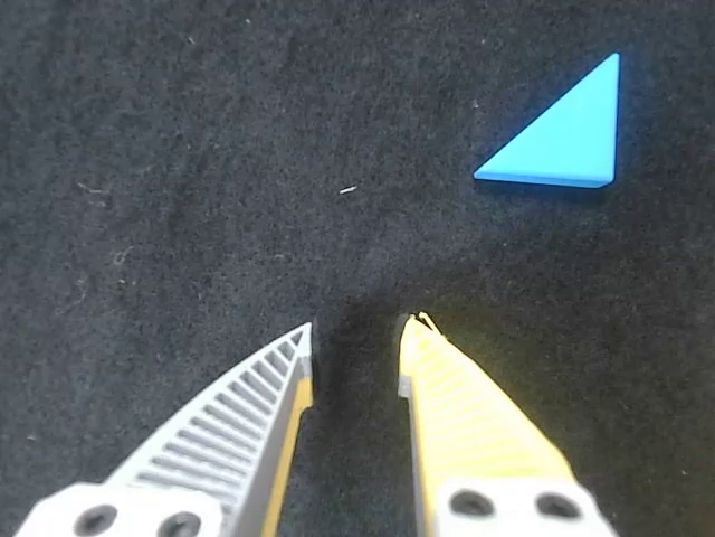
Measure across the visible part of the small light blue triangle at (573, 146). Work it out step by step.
Real size ~ 2.4 cm
Endpoints: (544, 112), (606, 185)
Size in the image = sqrt((606 - 544)**2 + (185 - 112)**2) = 96 px
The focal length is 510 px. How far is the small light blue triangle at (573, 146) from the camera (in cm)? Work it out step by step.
Distance = focal length * real size / size in the image = 510 * 2.4 / 96 = 12.8 cm
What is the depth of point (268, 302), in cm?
13.4
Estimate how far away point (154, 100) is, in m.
0.132
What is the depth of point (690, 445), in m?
0.139
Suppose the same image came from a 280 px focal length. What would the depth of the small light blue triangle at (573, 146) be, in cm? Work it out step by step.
Distance = focal length * real size / size in the image = 280 * 2.4 / 96 = 7.0 cm
